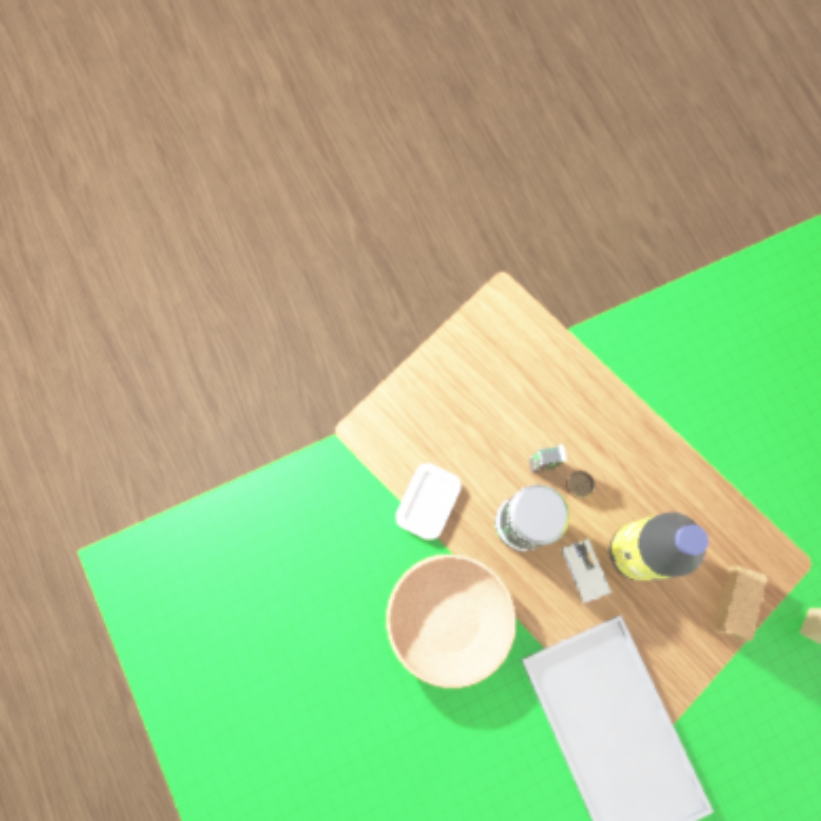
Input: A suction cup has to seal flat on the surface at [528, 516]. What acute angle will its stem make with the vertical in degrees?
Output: approximately 0°
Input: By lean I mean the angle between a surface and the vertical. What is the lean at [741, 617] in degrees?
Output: approximately 90°
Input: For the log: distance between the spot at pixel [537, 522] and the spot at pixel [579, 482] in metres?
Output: approximately 0.153 m
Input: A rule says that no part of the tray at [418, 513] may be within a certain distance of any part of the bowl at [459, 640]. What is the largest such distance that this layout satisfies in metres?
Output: approximately 0.027 m
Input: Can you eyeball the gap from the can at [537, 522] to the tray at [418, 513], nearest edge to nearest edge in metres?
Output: approximately 0.054 m
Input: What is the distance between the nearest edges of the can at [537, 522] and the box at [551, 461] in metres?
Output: approximately 0.031 m
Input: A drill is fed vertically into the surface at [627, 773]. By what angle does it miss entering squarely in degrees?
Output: approximately 0°
